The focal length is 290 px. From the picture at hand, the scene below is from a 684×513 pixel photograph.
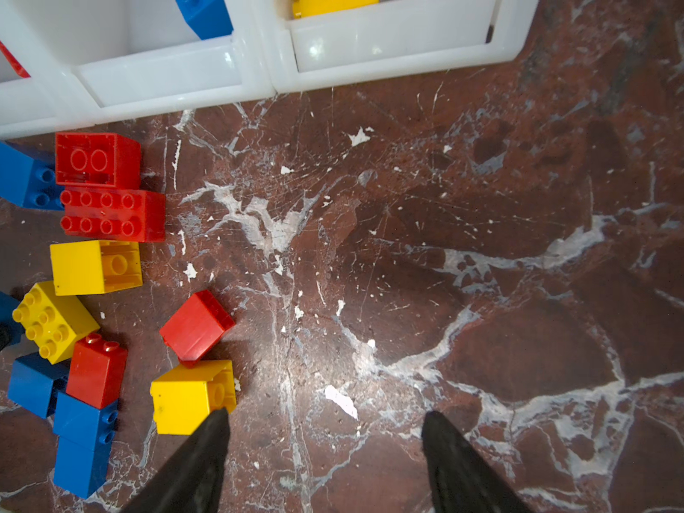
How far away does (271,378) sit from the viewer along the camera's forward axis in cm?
19.6

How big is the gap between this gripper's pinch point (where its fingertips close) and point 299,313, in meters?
0.100

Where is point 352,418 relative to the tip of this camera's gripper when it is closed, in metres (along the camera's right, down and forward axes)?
(0.014, 0.049, 0.097)

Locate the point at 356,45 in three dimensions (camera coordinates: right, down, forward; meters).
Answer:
(0.006, -0.094, 0.139)

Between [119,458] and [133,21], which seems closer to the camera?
[133,21]

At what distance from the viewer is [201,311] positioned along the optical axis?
7.17 inches

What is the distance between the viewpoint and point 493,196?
173 millimetres

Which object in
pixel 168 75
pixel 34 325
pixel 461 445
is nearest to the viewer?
pixel 461 445

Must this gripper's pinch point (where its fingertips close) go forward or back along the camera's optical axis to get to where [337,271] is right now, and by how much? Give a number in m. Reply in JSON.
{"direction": "forward", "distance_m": 0.092}

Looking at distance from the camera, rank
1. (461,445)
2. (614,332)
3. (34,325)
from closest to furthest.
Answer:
(461,445) < (614,332) < (34,325)

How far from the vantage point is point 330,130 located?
181mm

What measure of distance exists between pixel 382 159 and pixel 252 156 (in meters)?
0.085

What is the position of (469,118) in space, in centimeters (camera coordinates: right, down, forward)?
(7.2, -7.4, 17.2)

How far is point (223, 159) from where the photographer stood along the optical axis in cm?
19.0

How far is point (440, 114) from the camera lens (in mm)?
173

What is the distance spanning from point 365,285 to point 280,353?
7.2cm

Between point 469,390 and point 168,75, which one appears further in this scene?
point 469,390

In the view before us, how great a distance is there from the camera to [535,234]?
0.172 m

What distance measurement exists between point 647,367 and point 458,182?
0.453 ft

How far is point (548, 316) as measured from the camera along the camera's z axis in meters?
0.173

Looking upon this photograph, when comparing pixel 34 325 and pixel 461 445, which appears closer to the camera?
pixel 461 445

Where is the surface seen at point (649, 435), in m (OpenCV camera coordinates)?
(0.169, 0.092, 0.171)

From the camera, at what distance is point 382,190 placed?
0.590 feet

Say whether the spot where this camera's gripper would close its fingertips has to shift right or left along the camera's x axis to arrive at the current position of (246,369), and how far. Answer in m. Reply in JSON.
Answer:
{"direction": "left", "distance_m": 0.060}

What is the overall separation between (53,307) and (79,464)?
0.113 metres

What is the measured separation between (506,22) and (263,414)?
0.803 feet

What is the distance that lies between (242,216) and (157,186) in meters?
0.068
